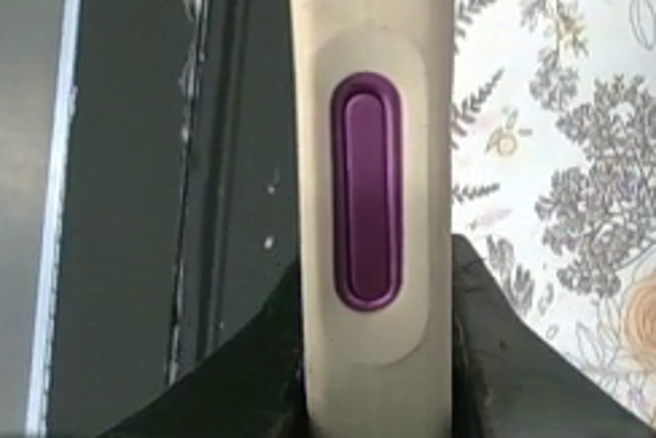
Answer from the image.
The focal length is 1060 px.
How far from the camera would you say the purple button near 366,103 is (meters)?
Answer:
It's roughly 0.081 m from the lens.
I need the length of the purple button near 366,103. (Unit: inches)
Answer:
0.8 in.
